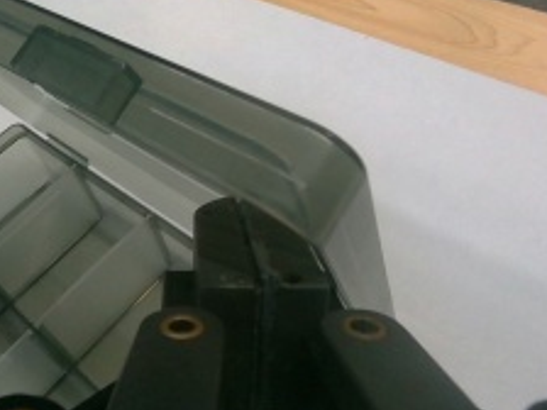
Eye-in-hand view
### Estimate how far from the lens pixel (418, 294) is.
About 0.234 m

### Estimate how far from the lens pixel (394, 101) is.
About 0.306 m

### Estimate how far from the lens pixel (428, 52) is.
About 0.359 m

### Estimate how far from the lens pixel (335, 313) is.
About 0.077 m

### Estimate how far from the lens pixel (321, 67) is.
About 0.326 m

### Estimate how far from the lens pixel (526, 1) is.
About 1.403 m

